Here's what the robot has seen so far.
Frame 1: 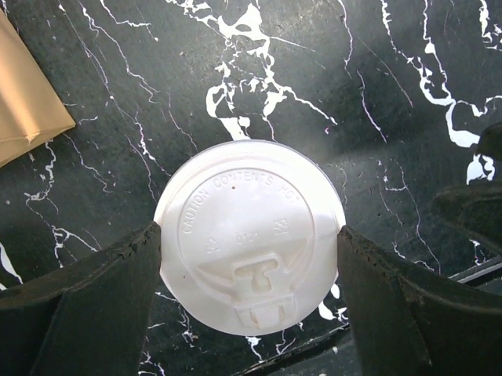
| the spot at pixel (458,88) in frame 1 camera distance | 0.236m |
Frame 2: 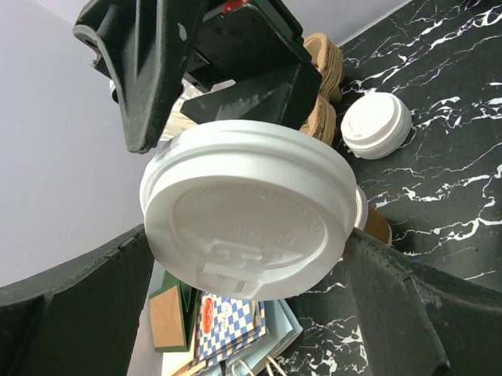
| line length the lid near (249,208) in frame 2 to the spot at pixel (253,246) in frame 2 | 0.024m |
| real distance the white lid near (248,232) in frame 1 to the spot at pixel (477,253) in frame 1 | 0.225m |
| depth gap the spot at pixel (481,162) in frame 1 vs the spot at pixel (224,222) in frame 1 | 0.106m |
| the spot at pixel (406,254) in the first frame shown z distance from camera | 0.266m |
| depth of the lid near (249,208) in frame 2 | 0.111m |
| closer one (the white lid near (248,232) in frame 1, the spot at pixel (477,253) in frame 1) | the white lid near (248,232) in frame 1 |
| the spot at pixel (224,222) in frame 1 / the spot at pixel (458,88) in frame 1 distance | 0.201m |
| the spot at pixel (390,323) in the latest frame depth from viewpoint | 0.098m |
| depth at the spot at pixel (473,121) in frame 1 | 0.242m |
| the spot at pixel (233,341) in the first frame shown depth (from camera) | 0.277m |
